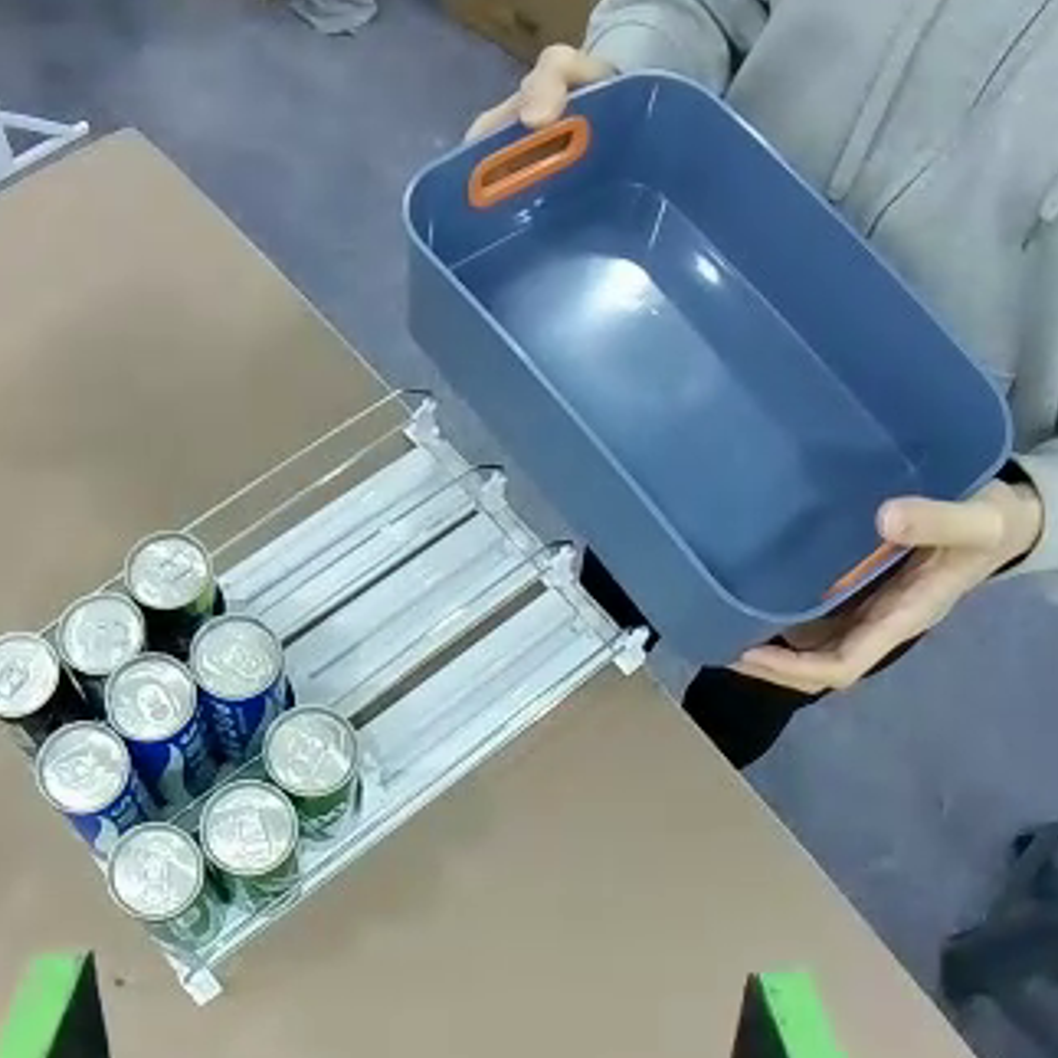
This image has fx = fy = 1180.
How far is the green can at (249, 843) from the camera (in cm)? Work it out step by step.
True size ≈ 5.0 cm
Edge pixels: (201, 843), (296, 843)
Size in pixels = 296 − 201 = 95 px
Distance = focal length × true size / size in pixels = 1180 × 5.0 / 95 = 62.1 cm
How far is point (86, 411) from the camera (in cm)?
86.7
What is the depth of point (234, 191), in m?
2.07
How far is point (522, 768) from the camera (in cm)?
77.6
